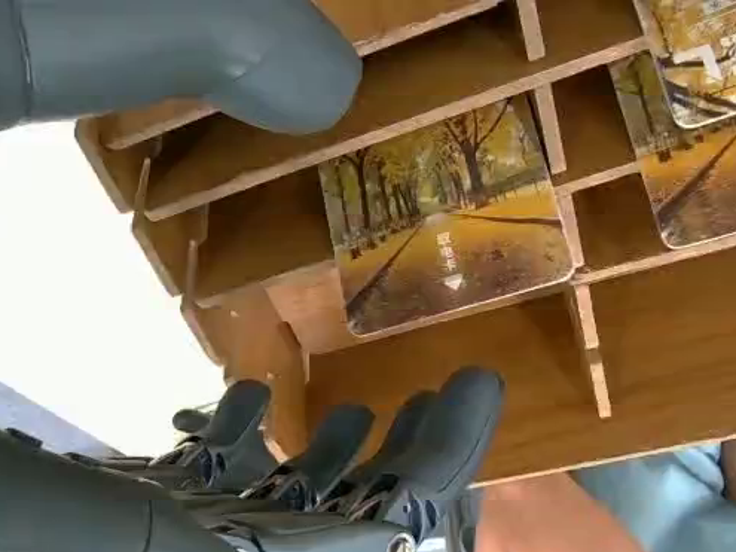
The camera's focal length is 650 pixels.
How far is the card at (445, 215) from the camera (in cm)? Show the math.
Physical size ≈ 5.3 cm
Opposite edges: (334, 247), (550, 186)
Apparent size = √((550 − 334)² + (247 − 186)²) = 224 px
Distance = focal length × physical size ÷ apparent size = 650 × 5.3 ÷ 224 = 15.4 cm
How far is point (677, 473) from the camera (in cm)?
73.0
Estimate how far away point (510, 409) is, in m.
0.205
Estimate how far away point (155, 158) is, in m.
0.160
